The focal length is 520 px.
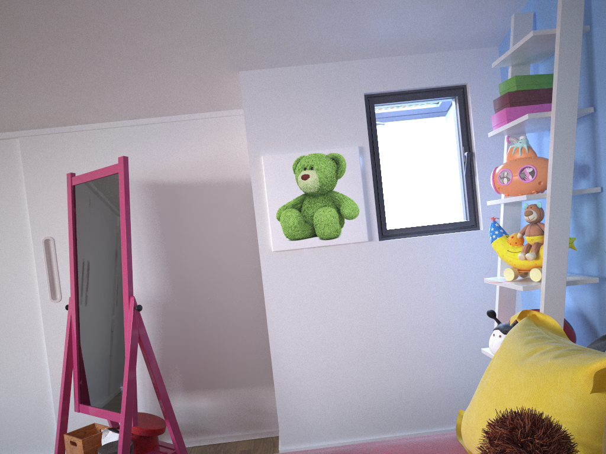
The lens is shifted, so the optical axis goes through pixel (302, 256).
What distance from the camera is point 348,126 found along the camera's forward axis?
2.43 m

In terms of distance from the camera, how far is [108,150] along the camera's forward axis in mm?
2744

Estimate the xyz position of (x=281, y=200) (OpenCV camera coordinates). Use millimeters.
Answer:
(-97, -254, 2411)

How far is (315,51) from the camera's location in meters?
2.31

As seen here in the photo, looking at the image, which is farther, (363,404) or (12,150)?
(12,150)

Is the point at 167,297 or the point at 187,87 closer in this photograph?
the point at 187,87

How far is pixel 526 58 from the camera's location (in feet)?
6.56

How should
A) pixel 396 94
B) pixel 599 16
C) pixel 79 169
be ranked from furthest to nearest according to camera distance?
pixel 79 169 > pixel 396 94 > pixel 599 16

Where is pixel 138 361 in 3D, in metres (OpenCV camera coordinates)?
(-0.88, 0.56, 2.79)

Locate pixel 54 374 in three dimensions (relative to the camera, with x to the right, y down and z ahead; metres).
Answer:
(-1.32, 0.63, 2.78)

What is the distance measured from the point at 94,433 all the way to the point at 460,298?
1.87 meters

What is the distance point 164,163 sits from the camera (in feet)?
9.05

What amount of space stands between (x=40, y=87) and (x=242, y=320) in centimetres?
146

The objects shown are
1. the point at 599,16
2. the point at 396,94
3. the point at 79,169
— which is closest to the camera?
the point at 599,16

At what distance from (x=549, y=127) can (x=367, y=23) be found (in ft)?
2.74

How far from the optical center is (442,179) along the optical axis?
2.52 metres

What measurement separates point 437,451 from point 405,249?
123cm

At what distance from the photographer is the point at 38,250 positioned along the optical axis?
2.75 m

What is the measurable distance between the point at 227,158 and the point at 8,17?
3.81 feet

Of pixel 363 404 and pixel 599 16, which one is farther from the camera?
pixel 363 404

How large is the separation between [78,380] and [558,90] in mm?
2337

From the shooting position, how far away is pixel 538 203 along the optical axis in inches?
72.6

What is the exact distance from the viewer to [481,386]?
1.26m
